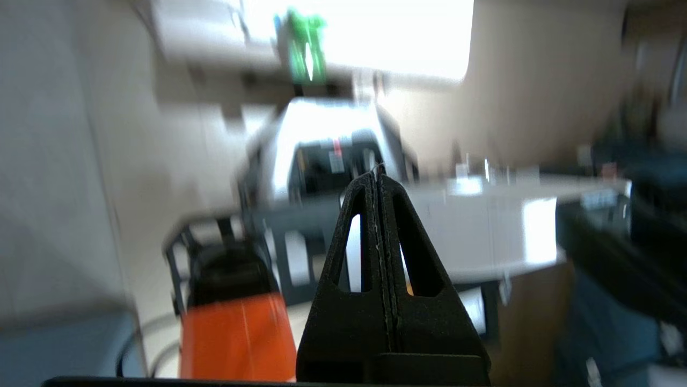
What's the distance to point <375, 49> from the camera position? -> 52.0 cm.
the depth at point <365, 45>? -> 51.3 cm.
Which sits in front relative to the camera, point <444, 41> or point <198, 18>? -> Point <198, 18>.
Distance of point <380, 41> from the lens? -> 51.9 cm.
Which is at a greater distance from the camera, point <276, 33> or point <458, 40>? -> Point <458, 40>.
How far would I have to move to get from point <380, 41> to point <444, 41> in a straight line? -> 11.1 cm.
